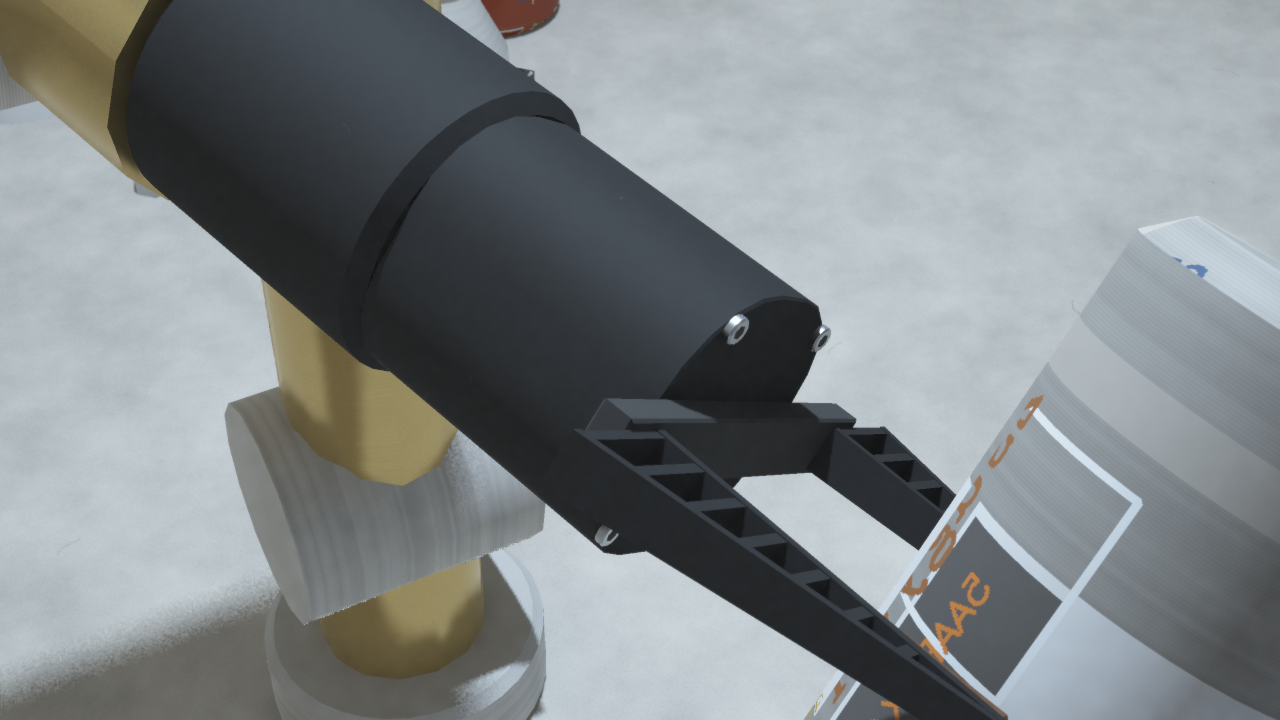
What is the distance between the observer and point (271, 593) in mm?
760

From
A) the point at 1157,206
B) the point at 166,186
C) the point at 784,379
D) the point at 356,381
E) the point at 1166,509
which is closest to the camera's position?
the point at 1166,509

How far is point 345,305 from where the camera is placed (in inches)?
12.23

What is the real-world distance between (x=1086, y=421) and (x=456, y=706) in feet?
1.503

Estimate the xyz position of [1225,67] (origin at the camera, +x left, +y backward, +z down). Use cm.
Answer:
(-34.1, -106.3, -17.0)

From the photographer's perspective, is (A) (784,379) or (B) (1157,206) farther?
(B) (1157,206)

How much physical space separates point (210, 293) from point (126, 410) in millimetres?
89

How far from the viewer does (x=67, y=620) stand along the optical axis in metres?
0.750

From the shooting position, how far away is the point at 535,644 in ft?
2.288

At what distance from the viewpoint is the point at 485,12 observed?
2.759 ft

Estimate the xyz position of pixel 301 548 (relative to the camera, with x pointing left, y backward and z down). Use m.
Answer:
(0.112, -0.603, 0.062)

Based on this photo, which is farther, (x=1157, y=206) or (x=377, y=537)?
(x=1157, y=206)

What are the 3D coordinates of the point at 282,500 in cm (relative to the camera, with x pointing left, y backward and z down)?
(11.8, -60.1, 4.6)

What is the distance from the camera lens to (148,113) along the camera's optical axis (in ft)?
1.075

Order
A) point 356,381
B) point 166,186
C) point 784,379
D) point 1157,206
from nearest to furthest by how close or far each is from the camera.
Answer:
point 784,379
point 166,186
point 356,381
point 1157,206

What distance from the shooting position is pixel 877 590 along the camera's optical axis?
0.760 metres

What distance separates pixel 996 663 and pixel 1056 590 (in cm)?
1.3

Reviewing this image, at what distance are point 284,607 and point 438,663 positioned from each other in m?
0.070

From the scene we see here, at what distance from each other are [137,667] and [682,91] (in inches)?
18.78

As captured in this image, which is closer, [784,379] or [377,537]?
[784,379]

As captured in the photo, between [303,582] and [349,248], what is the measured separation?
32.7 cm

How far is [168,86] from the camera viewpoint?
323 millimetres

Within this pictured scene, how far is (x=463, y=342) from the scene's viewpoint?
0.298 metres
